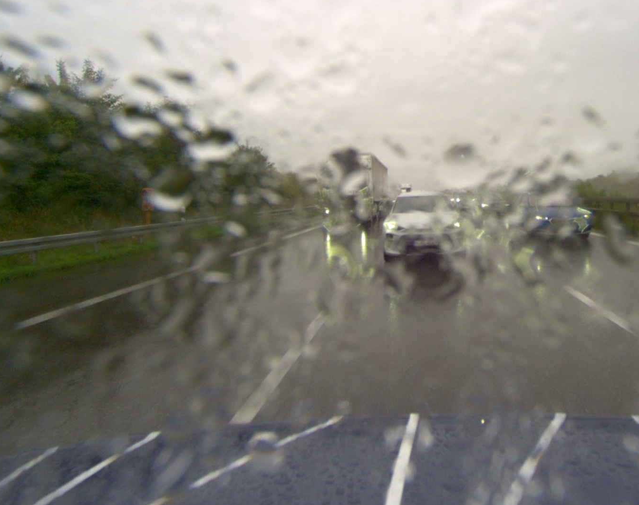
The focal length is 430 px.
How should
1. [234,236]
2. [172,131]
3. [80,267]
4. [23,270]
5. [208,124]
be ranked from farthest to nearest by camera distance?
[208,124], [172,131], [234,236], [80,267], [23,270]

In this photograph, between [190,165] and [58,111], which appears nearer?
[58,111]

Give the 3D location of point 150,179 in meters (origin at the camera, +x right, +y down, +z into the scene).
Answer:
(-7.65, -3.63, 22.68)

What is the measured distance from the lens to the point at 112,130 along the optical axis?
21.1 metres

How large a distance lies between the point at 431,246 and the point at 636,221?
857 cm

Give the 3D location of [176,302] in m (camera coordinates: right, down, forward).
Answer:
(-2.20, 0.77, 8.02)

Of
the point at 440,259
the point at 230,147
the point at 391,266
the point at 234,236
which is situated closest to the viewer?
the point at 440,259

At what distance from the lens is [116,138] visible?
21386 millimetres

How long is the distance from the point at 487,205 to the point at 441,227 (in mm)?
17992

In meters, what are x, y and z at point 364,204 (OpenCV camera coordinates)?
(2.57, -2.53, 22.80)

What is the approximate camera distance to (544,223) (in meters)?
11.7

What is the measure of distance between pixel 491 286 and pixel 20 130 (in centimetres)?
1752

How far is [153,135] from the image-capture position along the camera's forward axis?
2386 cm

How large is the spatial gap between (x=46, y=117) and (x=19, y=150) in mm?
1358

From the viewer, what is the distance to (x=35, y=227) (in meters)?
16.9

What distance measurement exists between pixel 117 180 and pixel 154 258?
629cm

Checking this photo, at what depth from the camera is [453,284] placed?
29.7 ft

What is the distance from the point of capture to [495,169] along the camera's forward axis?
24.3m

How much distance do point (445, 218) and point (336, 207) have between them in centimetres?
1365

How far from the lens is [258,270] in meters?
10.8

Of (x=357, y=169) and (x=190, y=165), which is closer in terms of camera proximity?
(x=357, y=169)

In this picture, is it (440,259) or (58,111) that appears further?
(58,111)

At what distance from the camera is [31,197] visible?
17493 millimetres
